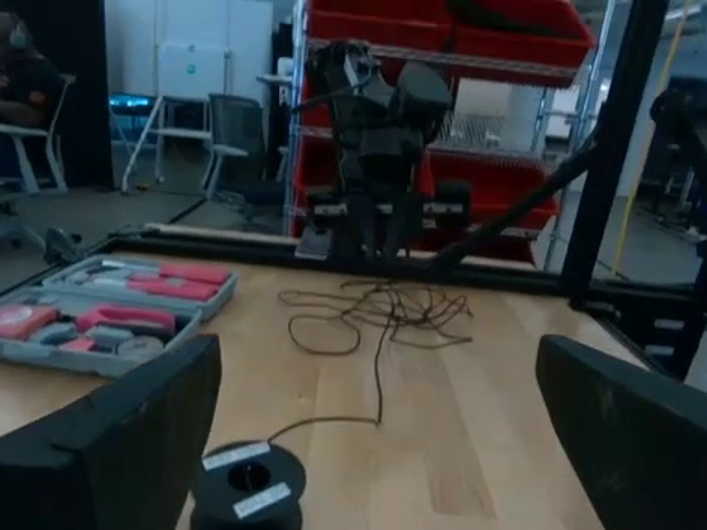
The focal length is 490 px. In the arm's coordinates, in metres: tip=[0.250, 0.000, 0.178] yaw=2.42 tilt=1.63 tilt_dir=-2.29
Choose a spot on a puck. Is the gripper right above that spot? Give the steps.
Puck: pixel (246, 488)
Going straight down, the gripper lands: below the picture
Offset right in the picture ≈ -0.049 m
Offset up in the picture ≈ 0.137 m
Picture right, in the arm's axes = (cos(yaw), sin(yaw)) = (cos(2.42), sin(2.42)) = (-0.751, 0.661)
Picture up, in the arm's axes = (-sin(yaw), cos(yaw)) = (-0.661, -0.751)
Move = offset right × picture right + offset up × picture up = -0.049 × (-0.751, 0.661) + 0.137 × (-0.661, -0.751) = (-0.054, -0.135) m
Target = tip + move = (0.250, 0.000) + (-0.054, -0.135) = (0.196, -0.135) m
Distance to move = √((-0.054)² + (-0.135)²) = 0.145 m
Lined up (within 0.02 m)? 0.145 ≥ 0.02, so no
